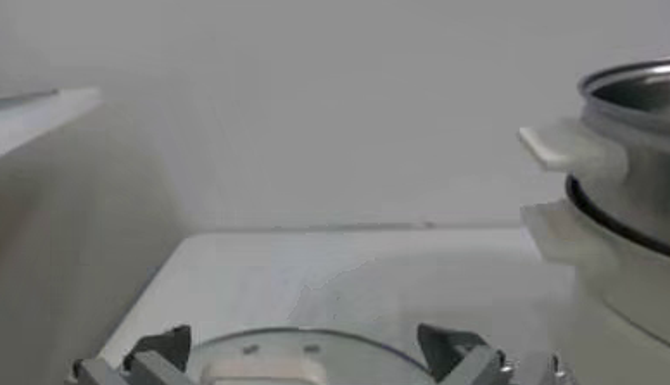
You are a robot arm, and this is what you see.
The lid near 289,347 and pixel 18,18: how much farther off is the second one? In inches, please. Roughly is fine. about 7 inches
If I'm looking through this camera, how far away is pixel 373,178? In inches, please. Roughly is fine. about 28 inches
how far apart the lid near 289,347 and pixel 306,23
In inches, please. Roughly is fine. about 15 inches
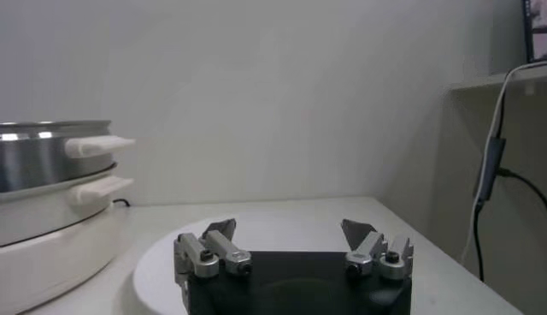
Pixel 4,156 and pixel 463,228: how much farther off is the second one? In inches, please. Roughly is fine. about 19 inches
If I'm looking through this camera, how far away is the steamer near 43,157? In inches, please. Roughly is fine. about 13 inches
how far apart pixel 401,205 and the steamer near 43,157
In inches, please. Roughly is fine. about 30 inches
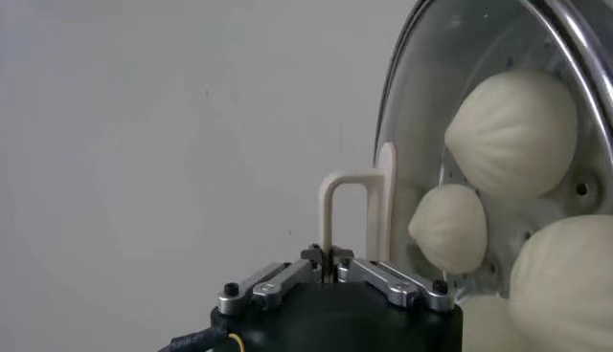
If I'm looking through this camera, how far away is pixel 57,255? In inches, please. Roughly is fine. about 21 inches
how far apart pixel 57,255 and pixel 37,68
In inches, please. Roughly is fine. about 12 inches
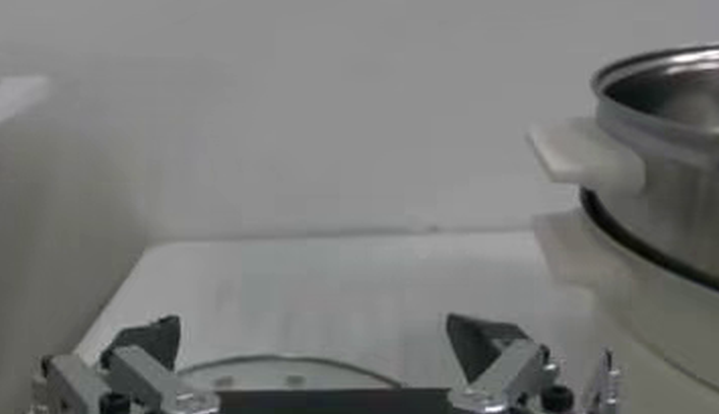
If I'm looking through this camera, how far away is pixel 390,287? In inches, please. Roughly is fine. about 25 inches
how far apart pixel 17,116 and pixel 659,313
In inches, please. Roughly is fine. about 26 inches
